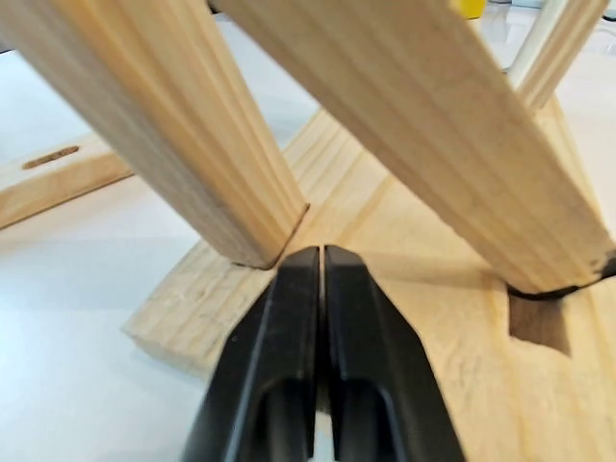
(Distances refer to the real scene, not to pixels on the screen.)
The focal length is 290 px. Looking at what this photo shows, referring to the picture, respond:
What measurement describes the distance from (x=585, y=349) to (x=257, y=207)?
3.99 inches

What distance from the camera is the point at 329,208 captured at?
0.128 meters

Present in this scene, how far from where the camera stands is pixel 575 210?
72mm

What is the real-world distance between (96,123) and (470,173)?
0.088 meters

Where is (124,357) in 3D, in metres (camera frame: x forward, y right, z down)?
(0.105, -0.068, 0.041)

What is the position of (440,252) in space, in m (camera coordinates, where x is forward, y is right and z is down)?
(0.106, 0.046, 0.003)

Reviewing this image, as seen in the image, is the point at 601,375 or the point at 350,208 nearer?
the point at 601,375

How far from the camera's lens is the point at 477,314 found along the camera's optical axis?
0.090 meters

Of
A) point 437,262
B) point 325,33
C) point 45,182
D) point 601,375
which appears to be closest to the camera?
point 325,33

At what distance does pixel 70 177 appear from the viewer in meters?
0.179

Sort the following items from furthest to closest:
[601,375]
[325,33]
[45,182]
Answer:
[45,182]
[601,375]
[325,33]

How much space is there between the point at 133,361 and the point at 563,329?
138 mm

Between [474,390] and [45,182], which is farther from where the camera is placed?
[45,182]

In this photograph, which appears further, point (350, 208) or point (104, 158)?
point (104, 158)

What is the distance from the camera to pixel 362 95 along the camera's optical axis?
0.060 meters

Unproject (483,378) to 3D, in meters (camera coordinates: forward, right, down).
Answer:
(0.077, 0.045, 0.035)

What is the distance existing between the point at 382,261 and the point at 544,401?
0.187ft

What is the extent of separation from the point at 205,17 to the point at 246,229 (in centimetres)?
5.5

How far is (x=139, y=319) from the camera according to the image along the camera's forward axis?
99mm

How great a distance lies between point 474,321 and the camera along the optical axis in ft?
0.289

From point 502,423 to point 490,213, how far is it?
0.169 feet

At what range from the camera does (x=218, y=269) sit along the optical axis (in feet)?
0.355

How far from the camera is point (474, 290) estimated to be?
0.312 feet
